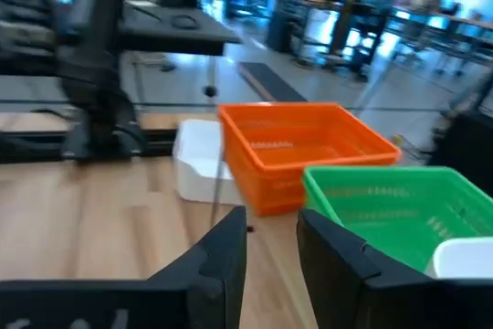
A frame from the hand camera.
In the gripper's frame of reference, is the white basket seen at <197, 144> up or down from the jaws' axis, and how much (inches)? 3.8 inches down.
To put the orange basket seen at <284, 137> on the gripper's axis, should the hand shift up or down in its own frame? Down.
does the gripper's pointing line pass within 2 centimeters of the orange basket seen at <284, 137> Nope.
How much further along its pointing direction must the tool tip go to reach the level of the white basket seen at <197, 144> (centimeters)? 42.5 centimeters.
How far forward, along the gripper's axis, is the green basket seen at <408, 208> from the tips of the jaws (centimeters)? 14.6 centimeters.
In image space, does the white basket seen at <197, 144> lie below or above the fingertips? Above.
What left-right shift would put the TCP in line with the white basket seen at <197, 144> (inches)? 4.1 inches to the left.
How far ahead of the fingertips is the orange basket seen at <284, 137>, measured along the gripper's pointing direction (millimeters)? 242 millimeters.
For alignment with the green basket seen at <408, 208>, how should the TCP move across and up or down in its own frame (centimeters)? 13.6 centimeters to the right and 7.6 centimeters down.
